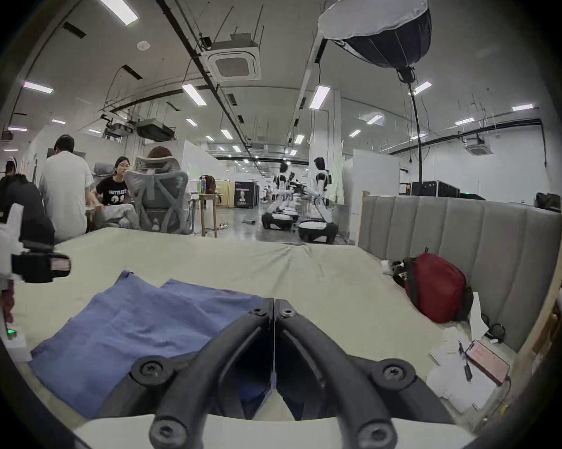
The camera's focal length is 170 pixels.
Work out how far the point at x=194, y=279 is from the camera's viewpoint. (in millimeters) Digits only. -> 509
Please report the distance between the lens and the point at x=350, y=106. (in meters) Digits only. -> 5.427
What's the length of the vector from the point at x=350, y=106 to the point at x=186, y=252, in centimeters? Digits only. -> 743.5
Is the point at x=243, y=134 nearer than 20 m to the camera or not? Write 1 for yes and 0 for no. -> 1
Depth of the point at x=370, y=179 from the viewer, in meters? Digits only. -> 2.839
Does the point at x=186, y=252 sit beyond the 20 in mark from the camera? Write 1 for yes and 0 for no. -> 1
